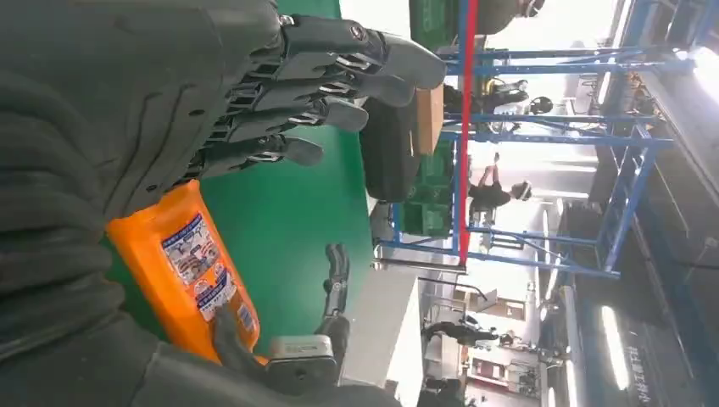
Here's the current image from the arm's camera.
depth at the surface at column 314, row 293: 71 centimetres.
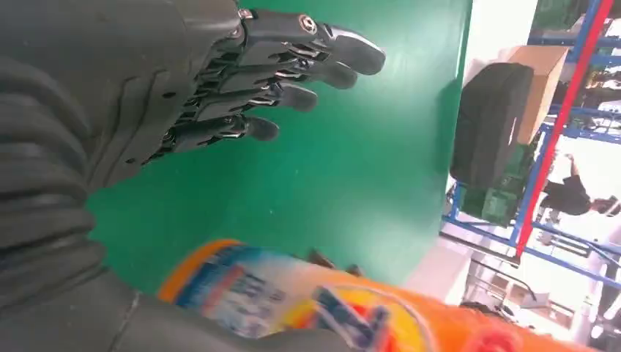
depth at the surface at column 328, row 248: 46 centimetres.
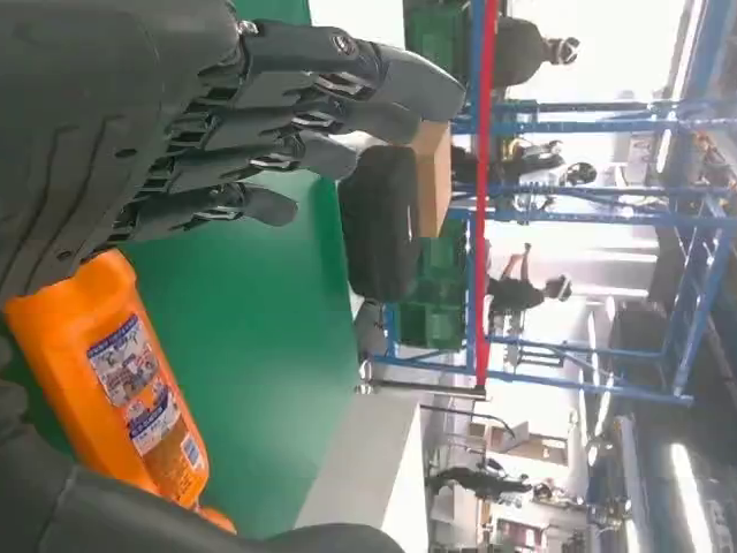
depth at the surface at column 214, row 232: 52 centimetres.
